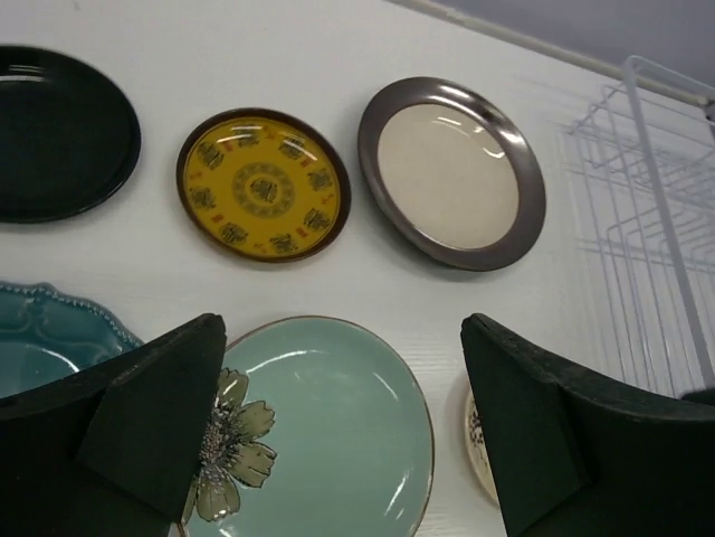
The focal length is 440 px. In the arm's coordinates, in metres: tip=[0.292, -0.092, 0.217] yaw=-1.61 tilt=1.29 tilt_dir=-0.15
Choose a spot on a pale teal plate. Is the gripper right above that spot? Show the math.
Pale teal plate: pixel (318, 450)
Going straight down, the gripper lands at: (256, 391)
Offset right in the image ≈ 0.052 m
Offset up in the image ≈ -0.041 m
Image right, in the arm's axes = (cos(yaw), sin(yaw)) = (cos(-1.61), sin(-1.61)) = (-0.039, -0.999)
Image up, in the arm's axes = (-sin(yaw), cos(yaw)) = (0.999, -0.039)
Move = offset right × image right + offset up × image up = 0.052 × (-0.039, -0.999) + (-0.041) × (0.999, -0.039) = (-0.043, -0.050) m
New position = tip + move = (0.292, -0.092) + (-0.043, -0.050) = (0.249, -0.142) m
Length of the move = √((-0.043)² + (-0.050)²) = 0.066 m
Lined up (within 0.02 m)? 0.066 ≥ 0.02, so no
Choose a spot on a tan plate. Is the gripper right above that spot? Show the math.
Tan plate: pixel (473, 444)
Going straight down, the gripper lands at: (256, 391)
Offset right in the image ≈ 0.193 m
Offset up in the image ≈ -0.037 m
Image right, in the arm's axes = (cos(yaw), sin(yaw)) = (cos(-1.61), sin(-1.61)) = (-0.039, -0.999)
Image up, in the arm's axes = (-sin(yaw), cos(yaw)) = (0.999, -0.039)
Move = offset right × image right + offset up × image up = 0.193 × (-0.039, -0.999) + (-0.037) × (0.999, -0.039) = (-0.044, -0.191) m
New position = tip + move = (0.292, -0.092) + (-0.044, -0.191) = (0.248, -0.283) m
Length of the move = √((-0.044)² + (-0.191)²) = 0.196 m
Lined up (within 0.02 m)? 0.196 ≥ 0.02, so no
